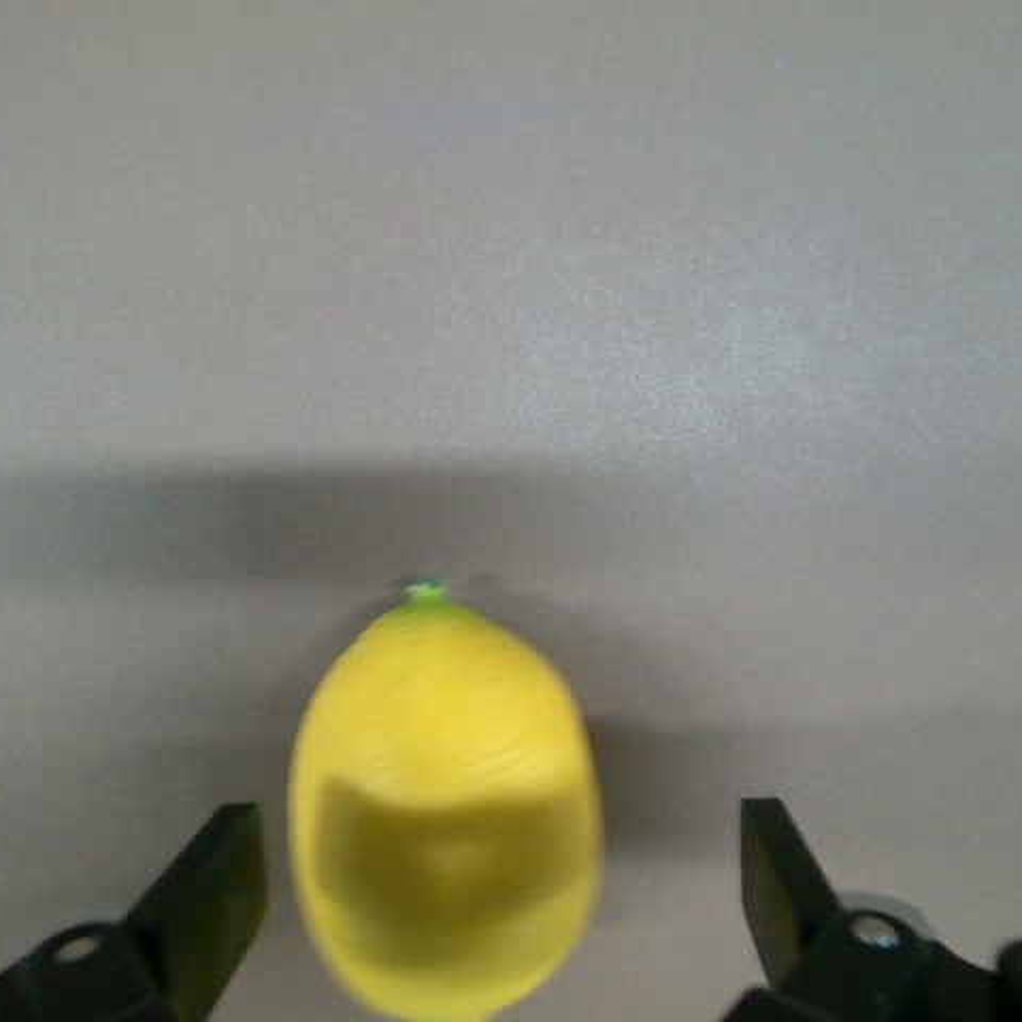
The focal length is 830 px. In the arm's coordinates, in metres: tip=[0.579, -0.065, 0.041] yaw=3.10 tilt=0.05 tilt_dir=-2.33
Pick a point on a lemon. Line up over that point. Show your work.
Lemon: pixel (443, 799)
Where the gripper would land: (504, 814)
Gap right in the picture ≈ -0.011 m
Gap up in the picture ≈ 0.008 m
Picture right, in the arm's axes = (cos(yaw), sin(yaw)) = (cos(3.10), sin(3.10)) = (-0.999, 0.042)
Picture up, in the arm's axes = (-sin(yaw), cos(yaw)) = (-0.042, -0.999)
Move = gap right × picture right + gap up × picture up = -0.011 × (-0.999, 0.042) + 0.008 × (-0.042, -0.999) = (0.011, -0.008) m
Goal = tip + move = (0.579, -0.065) + (0.011, -0.008) = (0.590, -0.073) m
Length of the move = √(0.011² + (-0.008)²) = 0.014 m
Lined up already (within 0.02 m)? 0.014 < 0.02, so yes
